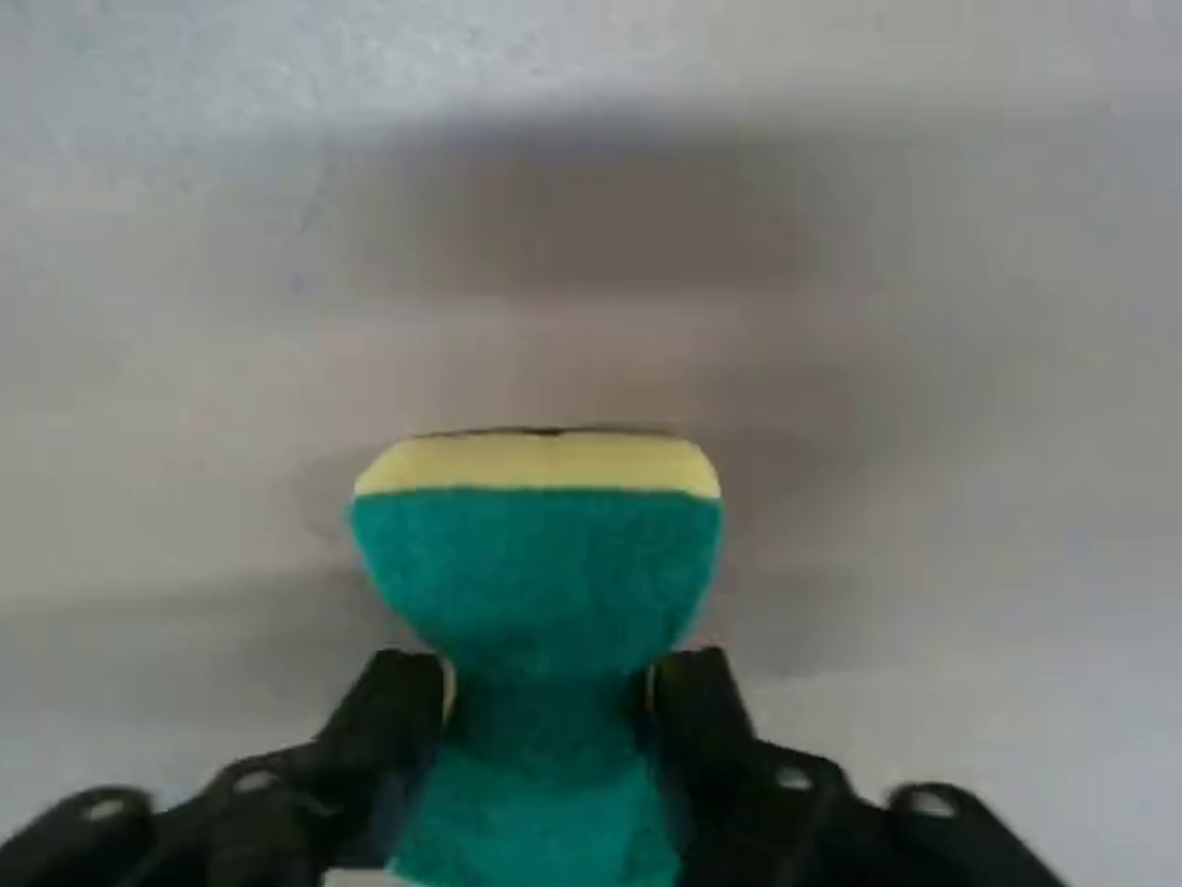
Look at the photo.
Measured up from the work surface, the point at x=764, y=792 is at 0.070 m.
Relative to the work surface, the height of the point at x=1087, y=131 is 0.000 m.
